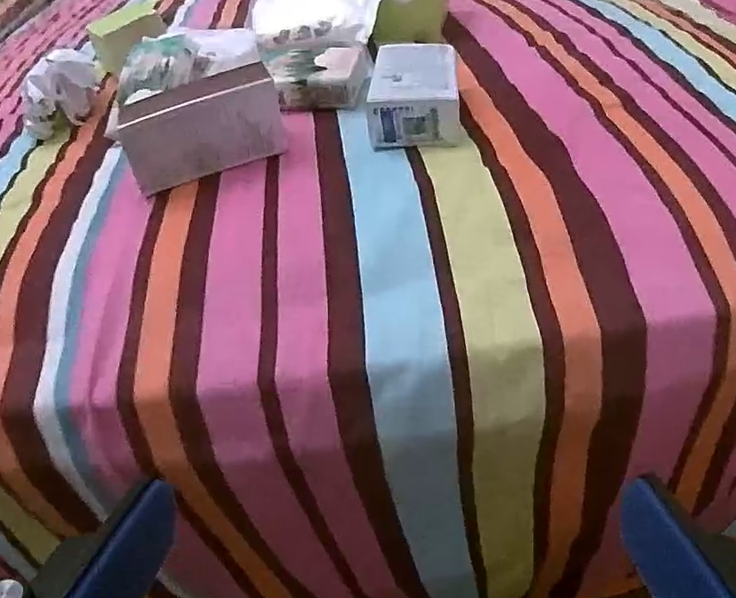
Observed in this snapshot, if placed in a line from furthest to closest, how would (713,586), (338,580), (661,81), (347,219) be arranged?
(661,81), (338,580), (347,219), (713,586)

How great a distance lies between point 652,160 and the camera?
0.257 m

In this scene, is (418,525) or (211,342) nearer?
(211,342)

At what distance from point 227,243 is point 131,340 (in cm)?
6.2

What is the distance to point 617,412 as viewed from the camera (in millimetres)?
212

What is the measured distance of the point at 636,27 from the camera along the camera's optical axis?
39.9 centimetres

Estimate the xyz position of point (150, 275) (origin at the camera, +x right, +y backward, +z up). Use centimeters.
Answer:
(-10.0, -23.7, 1.2)

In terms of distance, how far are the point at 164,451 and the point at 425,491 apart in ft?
0.379

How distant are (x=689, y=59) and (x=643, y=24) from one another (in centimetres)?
8.2

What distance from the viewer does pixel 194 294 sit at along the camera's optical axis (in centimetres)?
22.8

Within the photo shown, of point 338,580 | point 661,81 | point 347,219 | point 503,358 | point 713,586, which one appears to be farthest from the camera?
point 661,81

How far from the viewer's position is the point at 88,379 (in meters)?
0.211

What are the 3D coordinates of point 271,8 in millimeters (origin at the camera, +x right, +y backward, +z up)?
(-76, -369, 221)

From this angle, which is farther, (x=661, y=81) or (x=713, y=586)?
(x=661, y=81)

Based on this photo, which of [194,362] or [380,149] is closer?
[194,362]

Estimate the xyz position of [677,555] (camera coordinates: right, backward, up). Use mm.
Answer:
(55, -77, -45)

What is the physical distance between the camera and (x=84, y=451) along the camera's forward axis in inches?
8.26

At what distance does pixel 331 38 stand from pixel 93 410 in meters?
0.286

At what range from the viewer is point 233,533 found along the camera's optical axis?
24.4cm

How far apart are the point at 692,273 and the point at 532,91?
16.7 cm

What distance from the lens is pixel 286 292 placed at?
22.5 centimetres

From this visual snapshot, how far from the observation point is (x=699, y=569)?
0.070 metres

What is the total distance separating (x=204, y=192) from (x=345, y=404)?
5.56 inches
